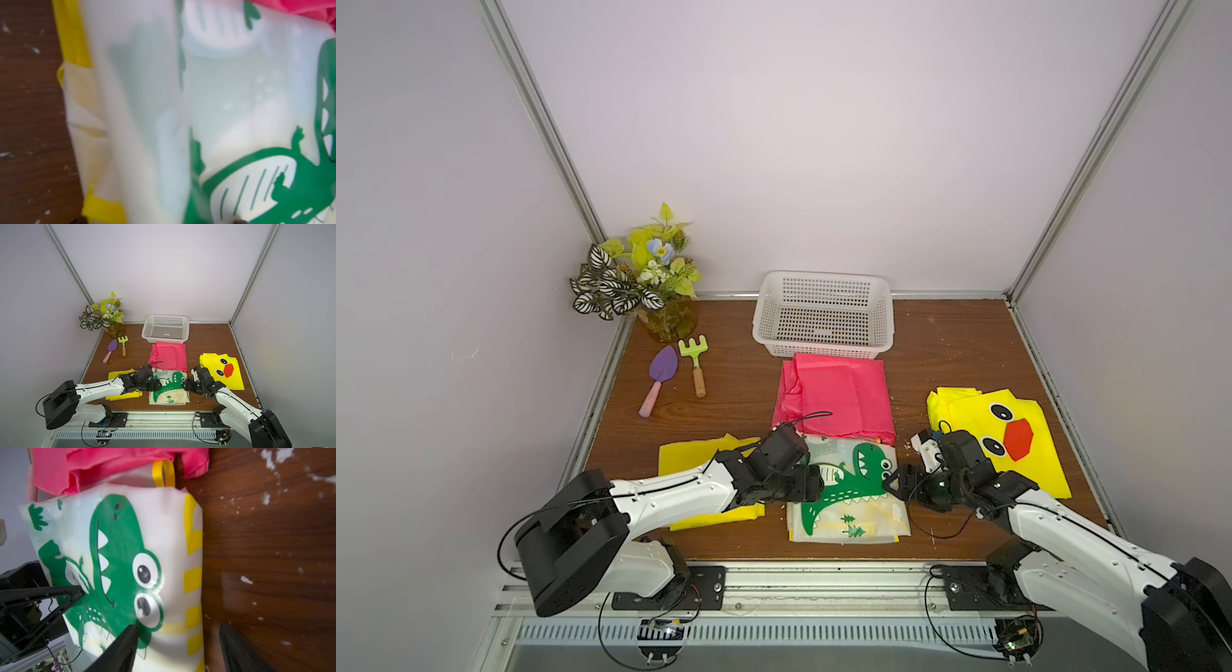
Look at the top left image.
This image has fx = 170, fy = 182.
**Is the target, the raincoat at x=242, y=122, left or right of where the fingers are?**
Right

**How much reach is still needed along the approach axis to get level with the raincoat at x=242, y=122?**
About 1.2 centimeters

